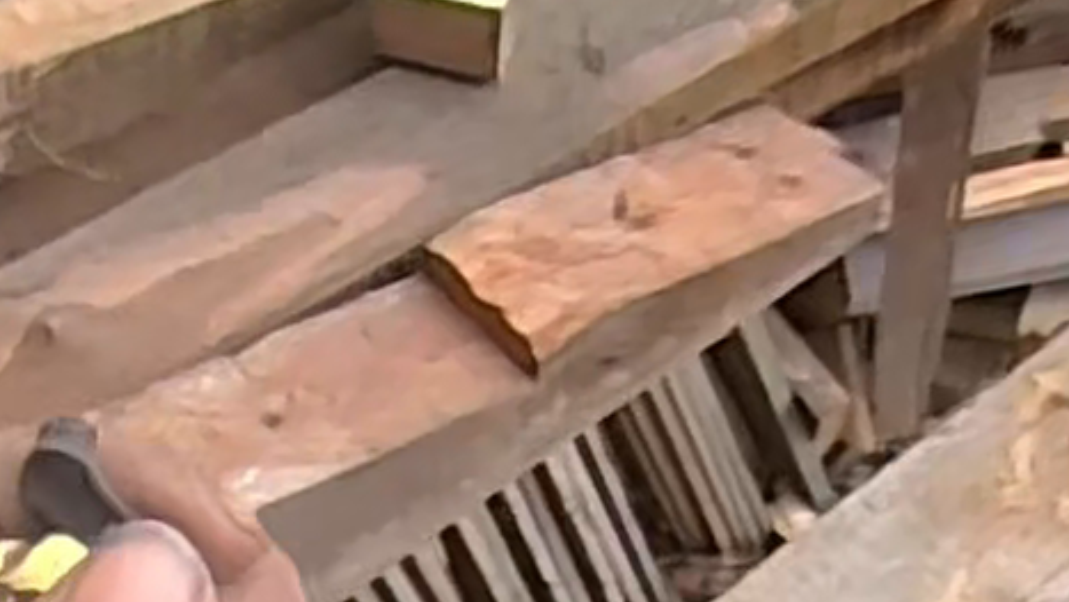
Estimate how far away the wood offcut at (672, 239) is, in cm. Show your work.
Endpoints: (466, 310), (841, 146)
Actual size ≈ 14.1 cm
Size in pixels = √((841 - 466)² + (310 - 146)²) = 409 px
Focal length ≈ 1750 px
Distance from the camera = focal length · actual size / size in pixels = 1750 · 14.1 / 409 = 60.3 cm
